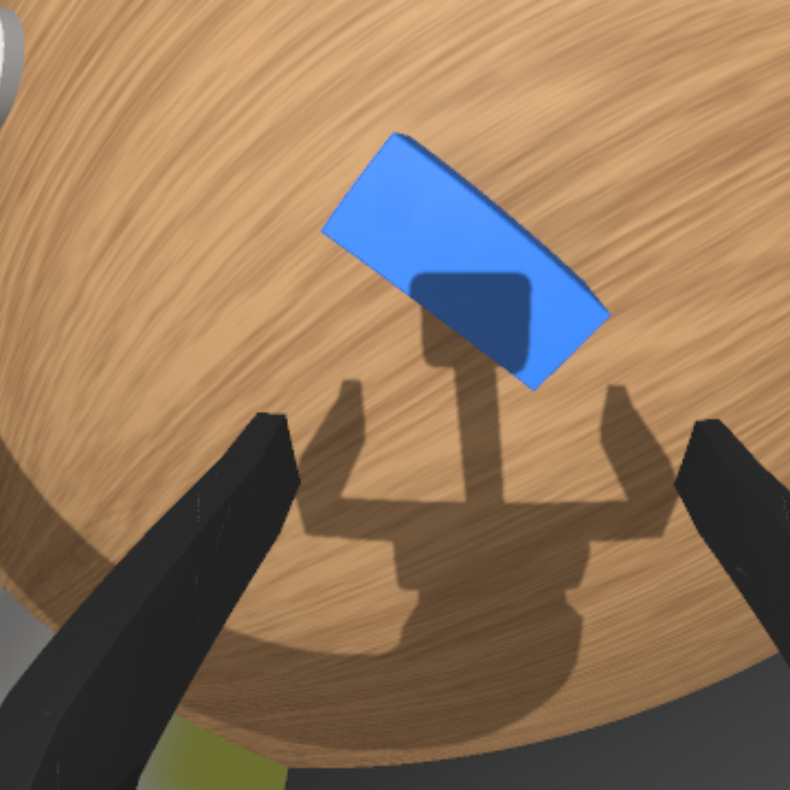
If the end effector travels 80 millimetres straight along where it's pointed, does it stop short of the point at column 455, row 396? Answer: Yes.
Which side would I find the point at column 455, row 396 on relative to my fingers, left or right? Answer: Left.
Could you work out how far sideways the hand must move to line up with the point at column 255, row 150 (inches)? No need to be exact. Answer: Left: 4 inches.
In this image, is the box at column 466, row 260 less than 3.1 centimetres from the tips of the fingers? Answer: No.
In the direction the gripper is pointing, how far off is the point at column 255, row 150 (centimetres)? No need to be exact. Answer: 11 centimetres.
